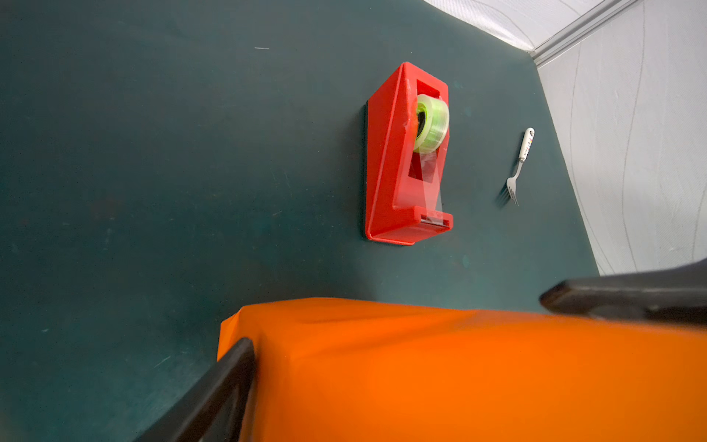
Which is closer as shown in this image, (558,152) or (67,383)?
(67,383)

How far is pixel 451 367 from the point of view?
0.077m

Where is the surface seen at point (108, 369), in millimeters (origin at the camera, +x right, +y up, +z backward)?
(-141, -85, -144)

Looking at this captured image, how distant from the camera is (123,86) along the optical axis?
0.578 ft

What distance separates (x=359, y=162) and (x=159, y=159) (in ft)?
0.557

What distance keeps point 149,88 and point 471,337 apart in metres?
0.250

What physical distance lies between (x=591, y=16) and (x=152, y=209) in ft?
2.517

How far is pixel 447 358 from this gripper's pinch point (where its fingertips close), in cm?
3.6

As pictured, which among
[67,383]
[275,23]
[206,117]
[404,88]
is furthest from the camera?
[275,23]

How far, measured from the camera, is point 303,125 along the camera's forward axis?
23.9 cm

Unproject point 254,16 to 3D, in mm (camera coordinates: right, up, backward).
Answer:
(-91, 177, -238)

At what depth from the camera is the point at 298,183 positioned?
225 millimetres

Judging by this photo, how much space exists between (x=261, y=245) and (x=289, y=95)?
5.36 inches

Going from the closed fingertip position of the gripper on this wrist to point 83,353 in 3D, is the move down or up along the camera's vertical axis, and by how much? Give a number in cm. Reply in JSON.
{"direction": "down", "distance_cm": 2.3}

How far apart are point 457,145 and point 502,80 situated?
0.217 metres

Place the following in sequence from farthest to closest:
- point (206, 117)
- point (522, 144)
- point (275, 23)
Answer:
1. point (522, 144)
2. point (275, 23)
3. point (206, 117)

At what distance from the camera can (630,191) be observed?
18.50 inches

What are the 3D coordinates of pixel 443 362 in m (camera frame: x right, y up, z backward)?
(0.030, -0.044, -0.079)

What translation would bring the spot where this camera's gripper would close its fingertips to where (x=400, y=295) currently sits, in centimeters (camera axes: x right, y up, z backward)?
(5.3, -2.7, -15.9)

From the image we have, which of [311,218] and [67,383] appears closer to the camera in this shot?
[67,383]

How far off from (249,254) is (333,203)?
0.283 ft

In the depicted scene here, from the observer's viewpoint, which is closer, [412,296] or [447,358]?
[447,358]

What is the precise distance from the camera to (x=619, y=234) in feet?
1.597

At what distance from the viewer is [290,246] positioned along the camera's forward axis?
21.0cm

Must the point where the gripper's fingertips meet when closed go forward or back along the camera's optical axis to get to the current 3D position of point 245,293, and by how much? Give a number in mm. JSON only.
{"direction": "forward", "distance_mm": 92}

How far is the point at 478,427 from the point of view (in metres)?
0.063

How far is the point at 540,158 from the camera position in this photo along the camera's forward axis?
0.466 metres
